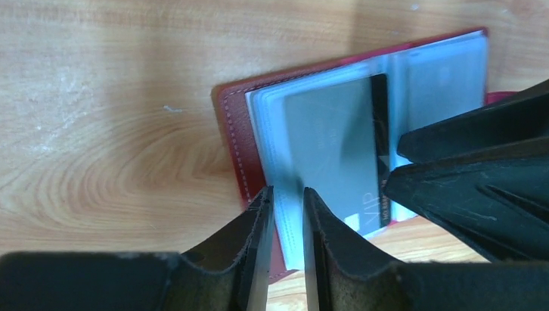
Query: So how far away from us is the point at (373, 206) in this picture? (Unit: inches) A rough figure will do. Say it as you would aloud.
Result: Seven inches.
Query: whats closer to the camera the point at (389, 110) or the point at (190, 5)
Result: The point at (190, 5).
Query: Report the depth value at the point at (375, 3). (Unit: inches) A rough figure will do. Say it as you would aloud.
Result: Six inches.
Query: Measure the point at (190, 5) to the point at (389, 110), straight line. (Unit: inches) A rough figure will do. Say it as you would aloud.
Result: Four inches.
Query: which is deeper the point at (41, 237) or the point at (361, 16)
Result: The point at (361, 16).
